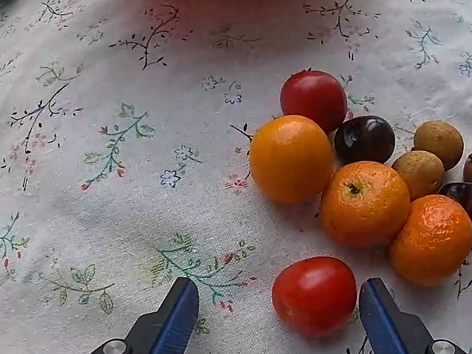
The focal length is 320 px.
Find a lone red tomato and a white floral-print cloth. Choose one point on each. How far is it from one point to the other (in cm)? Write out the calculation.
Lone red tomato: at (313, 295), depth ≈ 11.3 cm
White floral-print cloth: at (78, 181), depth ≈ 13.8 cm
Gap in the image plane ≈ 12.0 cm
Depth gap = 13.8 − 11.3 = 2.5 cm
Distance = √(gap in the image plane² + depth gap²) = √(12.0² + 2.5²) = 12.3 cm
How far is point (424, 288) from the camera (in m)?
0.141
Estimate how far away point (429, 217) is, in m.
0.119
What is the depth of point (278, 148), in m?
0.122
